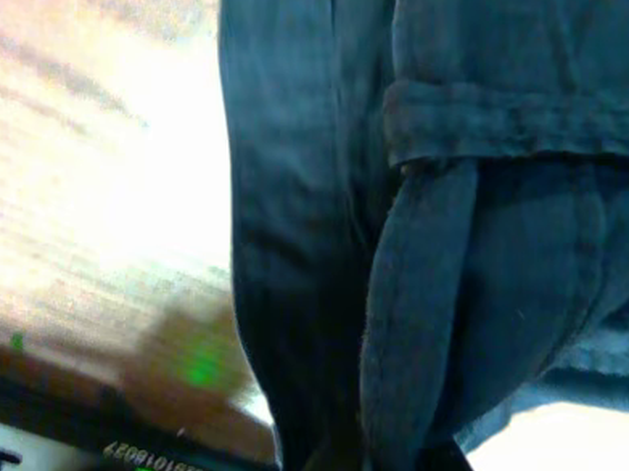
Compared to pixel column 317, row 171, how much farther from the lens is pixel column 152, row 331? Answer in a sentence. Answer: The depth of pixel column 152, row 331 exceeds that of pixel column 317, row 171 by 5.3 cm.
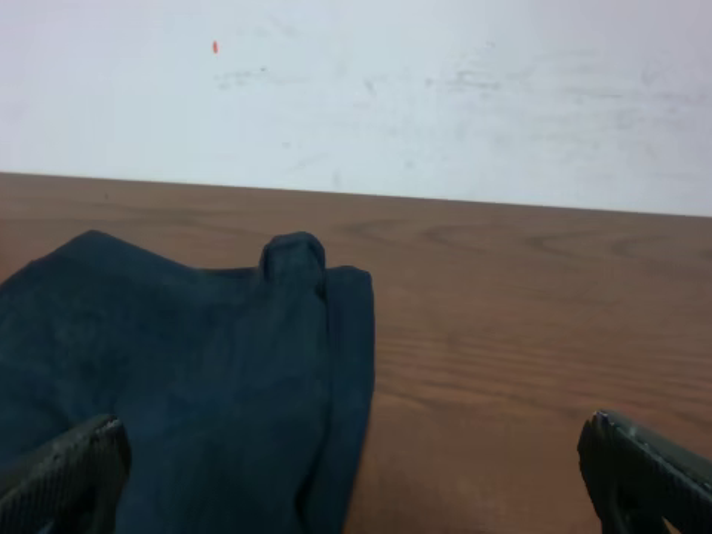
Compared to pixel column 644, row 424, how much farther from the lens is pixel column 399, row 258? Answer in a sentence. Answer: The depth of pixel column 399, row 258 exceeds that of pixel column 644, row 424 by 17.1 cm.
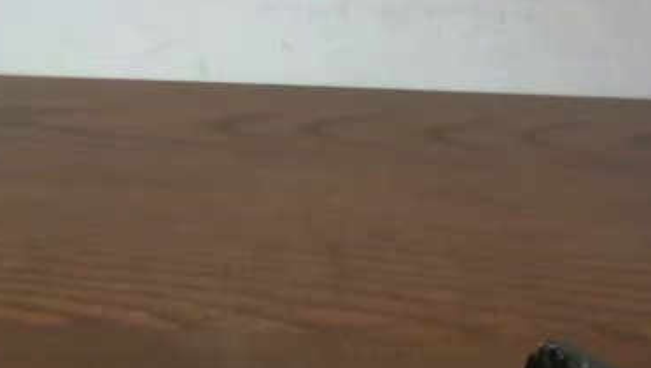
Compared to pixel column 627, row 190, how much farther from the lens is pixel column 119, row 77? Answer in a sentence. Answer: The depth of pixel column 119, row 77 exceeds that of pixel column 627, row 190 by 10.5 cm.
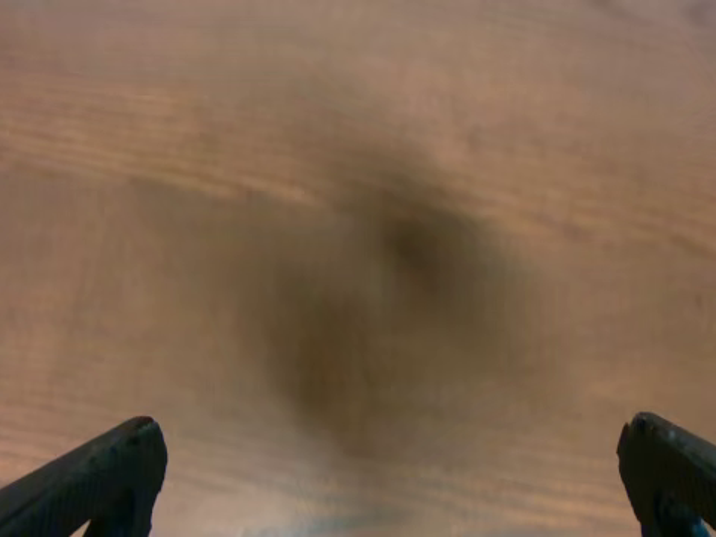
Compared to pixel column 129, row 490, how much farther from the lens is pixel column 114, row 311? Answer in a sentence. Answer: The depth of pixel column 114, row 311 exceeds that of pixel column 129, row 490 by 22.3 cm.
